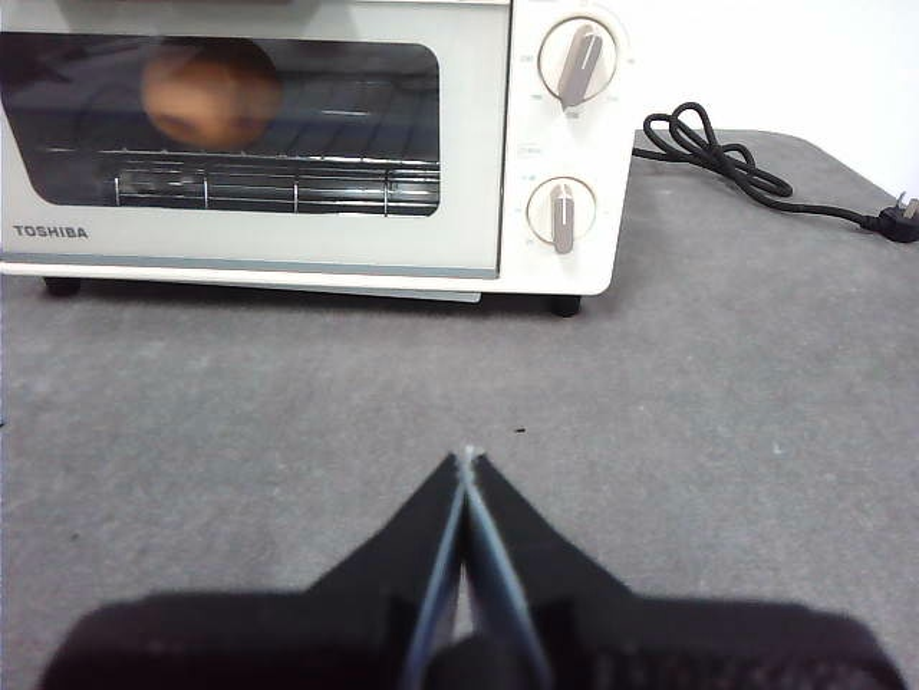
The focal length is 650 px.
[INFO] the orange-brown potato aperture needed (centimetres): 7
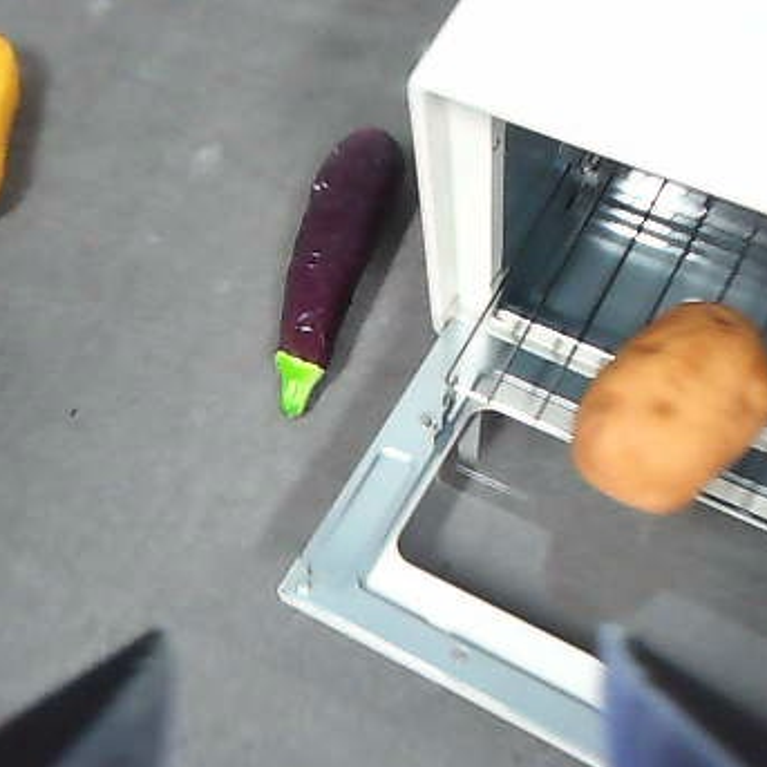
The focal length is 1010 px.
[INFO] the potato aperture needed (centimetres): 6
